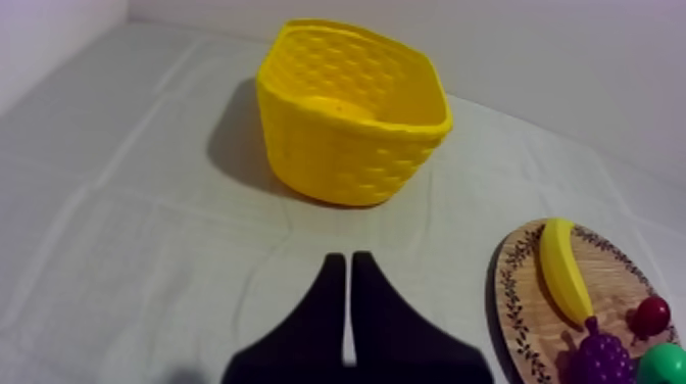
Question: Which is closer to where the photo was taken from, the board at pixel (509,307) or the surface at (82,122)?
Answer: The board at pixel (509,307).

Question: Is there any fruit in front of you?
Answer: Yes, there is fruit in view, including a banana and what looks like purple grapes.

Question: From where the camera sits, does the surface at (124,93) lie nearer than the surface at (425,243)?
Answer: No.

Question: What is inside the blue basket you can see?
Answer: The basket is yellow, not blue, and nothing can be seen inside it.

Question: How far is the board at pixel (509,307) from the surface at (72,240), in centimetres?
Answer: 41.6 cm.

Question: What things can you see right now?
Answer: I can see a yellow basket, a round wooden board with a leafy border, a banana, a bunch of purple grapes, a small red round item and a green round item, all on a pale cloth, plus my dark gripper fingers.

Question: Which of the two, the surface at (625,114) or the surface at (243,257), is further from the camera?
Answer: The surface at (625,114).

